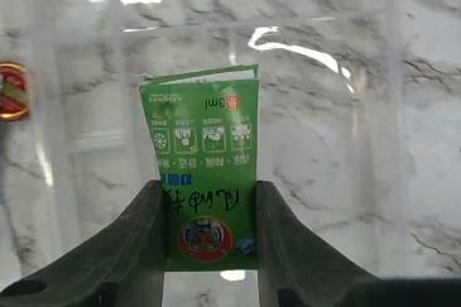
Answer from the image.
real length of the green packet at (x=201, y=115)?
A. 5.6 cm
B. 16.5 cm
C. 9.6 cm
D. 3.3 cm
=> A. 5.6 cm
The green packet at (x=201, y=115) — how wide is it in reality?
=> 2.7 cm
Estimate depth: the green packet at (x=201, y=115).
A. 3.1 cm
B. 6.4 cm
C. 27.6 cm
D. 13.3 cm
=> D. 13.3 cm
